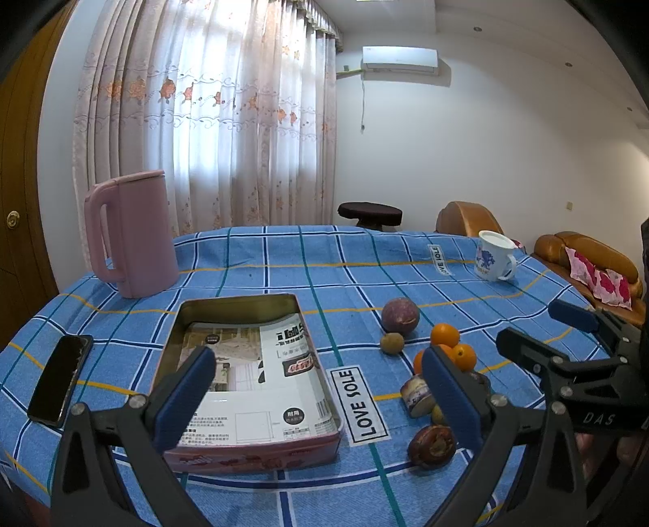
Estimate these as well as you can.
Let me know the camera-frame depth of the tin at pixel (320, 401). 214 mm
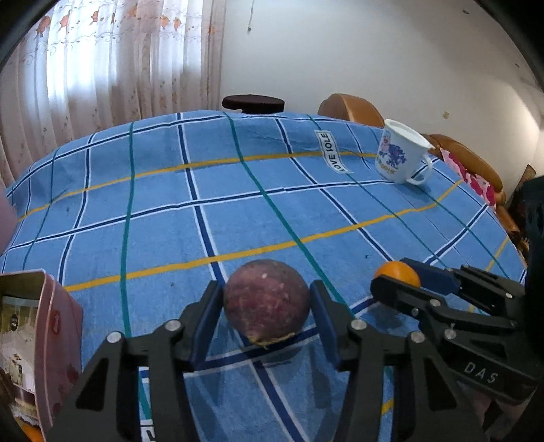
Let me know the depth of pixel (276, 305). 98 mm
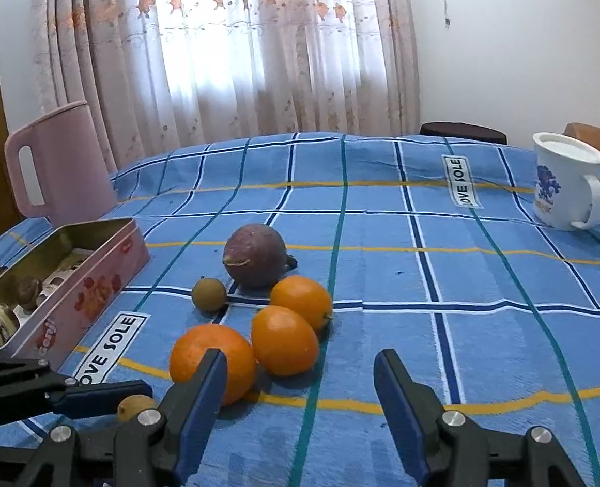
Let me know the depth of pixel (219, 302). 220 mm
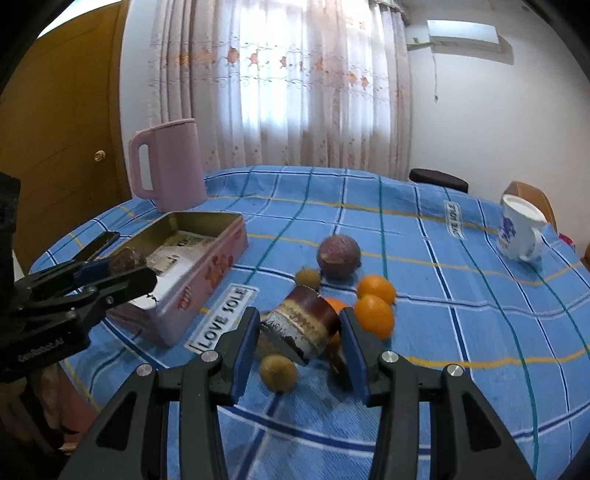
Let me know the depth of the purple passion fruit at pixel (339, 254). 233 mm
